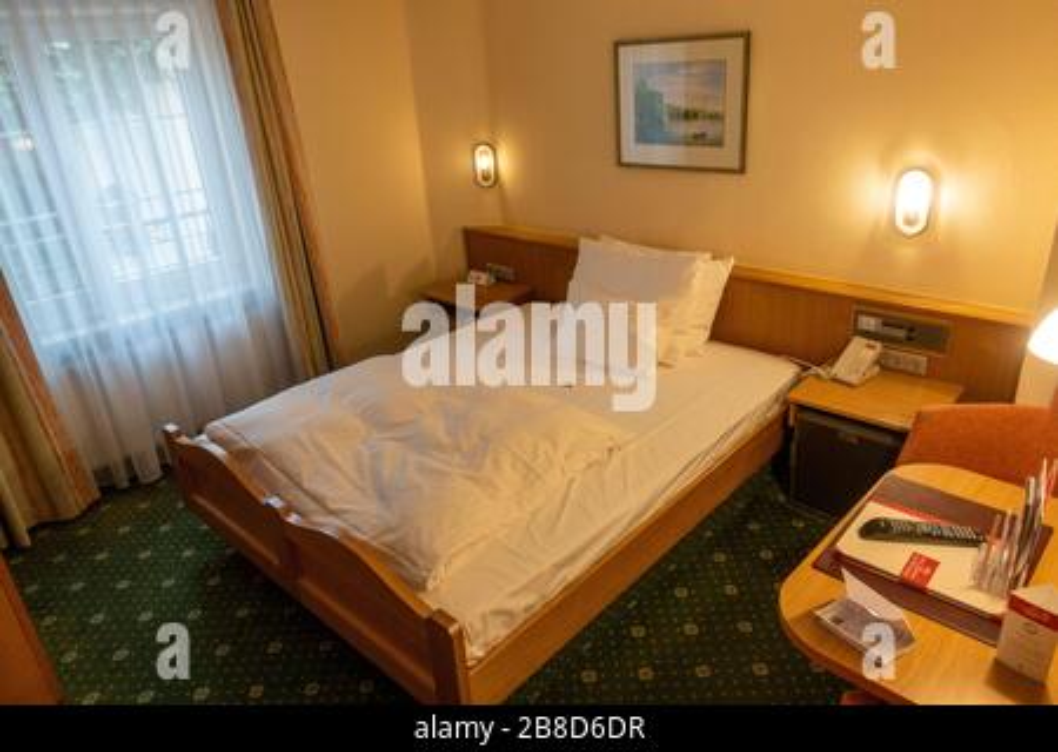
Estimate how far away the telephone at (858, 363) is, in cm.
272.1
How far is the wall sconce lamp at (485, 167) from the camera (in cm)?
392.3
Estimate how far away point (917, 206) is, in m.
2.549
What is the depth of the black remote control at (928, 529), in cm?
166.9
